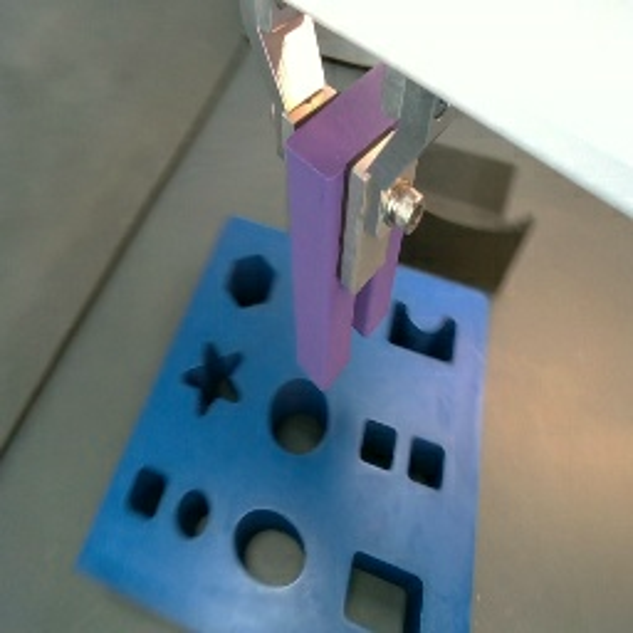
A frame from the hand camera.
Does the blue block at (273, 471) or the point at (429, 354) sit farther from the camera?
the point at (429, 354)
Measure how far the point at (429, 354) and the blue block at (273, 471) are from each other.
150 mm
camera to the point at (100, 80) distance pls
376 mm
For my depth test, please say which of the point at (369, 189) and the point at (77, 152) is the farther object.
the point at (77, 152)
How far does the point at (416, 290) lie from the point of view of this shot?
314 mm
Give me the range from the camera to the point at (626, 429).
316 mm
Please compute the straight-line distance between the point at (626, 429) and the point at (77, 401).
461 mm
